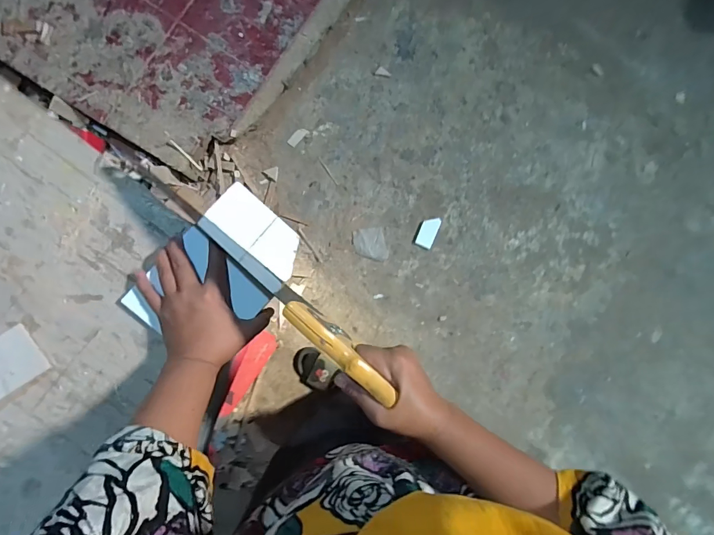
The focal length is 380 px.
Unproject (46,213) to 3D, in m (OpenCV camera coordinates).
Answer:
(-0.377, -0.065, 0.466)

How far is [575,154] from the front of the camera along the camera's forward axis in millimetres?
1221

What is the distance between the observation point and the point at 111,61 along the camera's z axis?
1057mm

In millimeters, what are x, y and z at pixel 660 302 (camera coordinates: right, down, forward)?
(967, 110, 1225)

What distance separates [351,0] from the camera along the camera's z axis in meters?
1.165

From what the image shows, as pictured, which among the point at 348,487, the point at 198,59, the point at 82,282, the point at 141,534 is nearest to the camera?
the point at 141,534

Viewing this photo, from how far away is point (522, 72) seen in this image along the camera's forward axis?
123.4 cm

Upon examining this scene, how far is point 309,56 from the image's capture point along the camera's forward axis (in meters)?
1.115

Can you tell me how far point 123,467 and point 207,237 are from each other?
25.4cm

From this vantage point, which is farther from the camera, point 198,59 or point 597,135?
point 597,135

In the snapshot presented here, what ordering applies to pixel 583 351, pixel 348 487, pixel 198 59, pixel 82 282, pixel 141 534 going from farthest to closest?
1. pixel 583 351
2. pixel 198 59
3. pixel 82 282
4. pixel 348 487
5. pixel 141 534

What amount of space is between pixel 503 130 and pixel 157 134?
3.371 ft

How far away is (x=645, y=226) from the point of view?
1.214m

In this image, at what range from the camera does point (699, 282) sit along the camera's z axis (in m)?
1.231

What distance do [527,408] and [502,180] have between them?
0.714 meters

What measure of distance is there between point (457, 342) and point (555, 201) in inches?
21.55

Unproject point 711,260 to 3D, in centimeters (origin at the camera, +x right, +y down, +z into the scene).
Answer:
(112.5, -2.3, 122.0)

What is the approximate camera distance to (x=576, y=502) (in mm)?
332

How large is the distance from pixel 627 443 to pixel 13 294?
1.548 m

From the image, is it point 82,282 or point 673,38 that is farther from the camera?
point 673,38

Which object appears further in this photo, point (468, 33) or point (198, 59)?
point (468, 33)

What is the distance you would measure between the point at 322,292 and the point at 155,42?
33.34 inches

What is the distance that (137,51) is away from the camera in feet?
3.507
